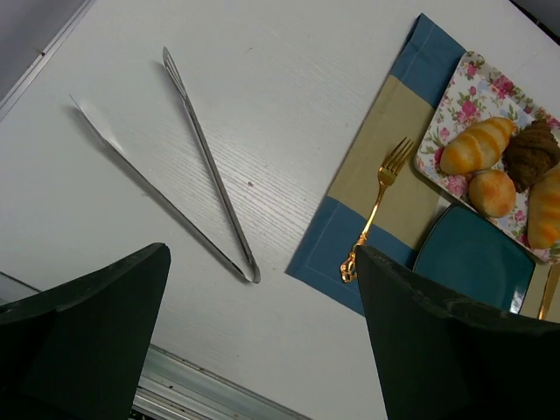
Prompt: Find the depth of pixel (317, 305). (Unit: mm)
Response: 419 mm

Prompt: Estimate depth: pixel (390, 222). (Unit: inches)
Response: 17.9 in

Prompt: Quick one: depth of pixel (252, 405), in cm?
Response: 39.0 cm

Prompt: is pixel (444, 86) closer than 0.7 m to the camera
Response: Yes

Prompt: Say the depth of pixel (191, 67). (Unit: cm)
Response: 40.0 cm

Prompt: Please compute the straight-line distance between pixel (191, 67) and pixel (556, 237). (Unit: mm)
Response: 553 mm

